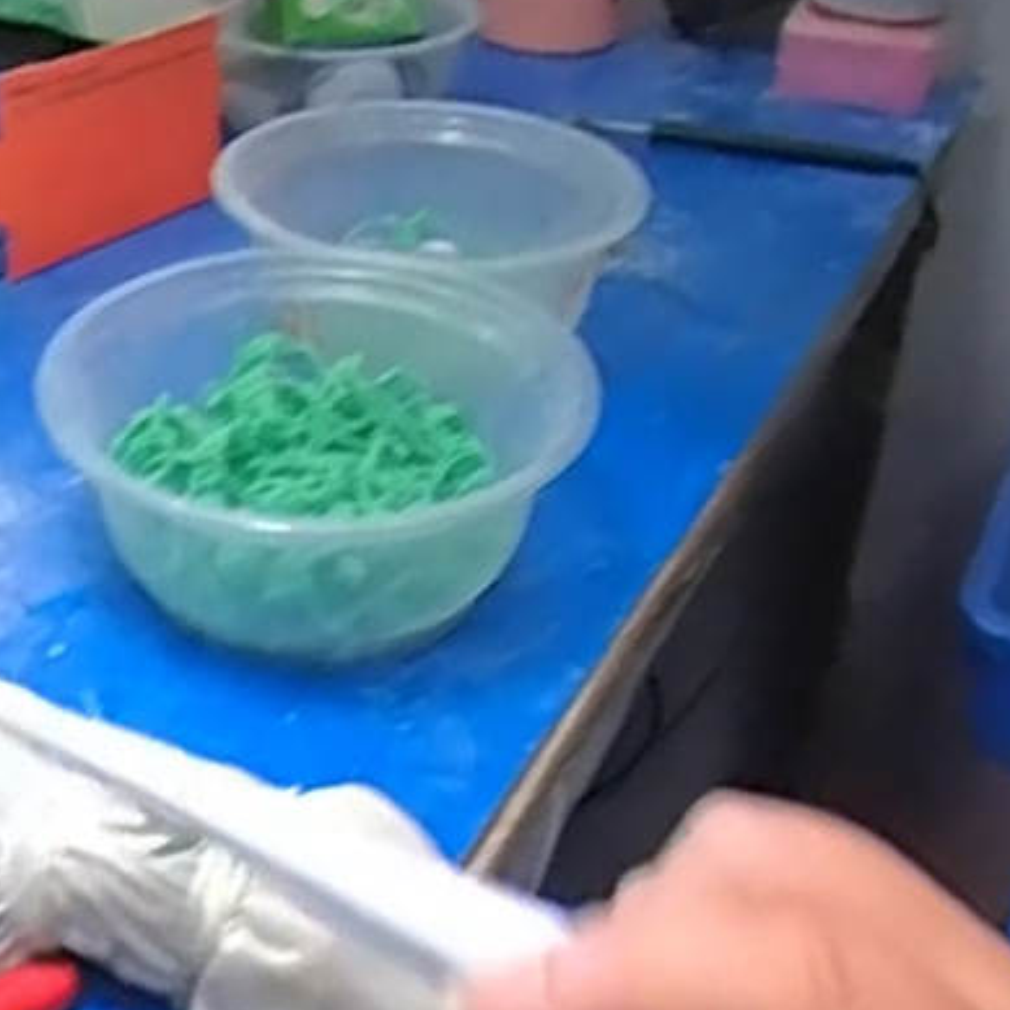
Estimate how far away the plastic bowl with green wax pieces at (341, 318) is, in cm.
41.9
